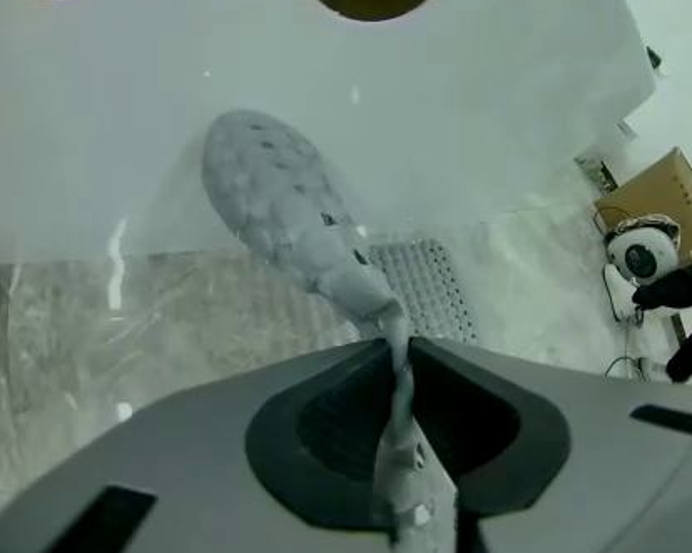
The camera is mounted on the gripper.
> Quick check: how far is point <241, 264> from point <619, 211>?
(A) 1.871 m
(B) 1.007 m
(A)
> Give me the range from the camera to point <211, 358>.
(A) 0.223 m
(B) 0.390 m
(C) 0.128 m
(B)
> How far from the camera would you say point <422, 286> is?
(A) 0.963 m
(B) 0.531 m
(B)
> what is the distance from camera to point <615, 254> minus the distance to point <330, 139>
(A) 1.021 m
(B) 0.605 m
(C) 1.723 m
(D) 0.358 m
(B)
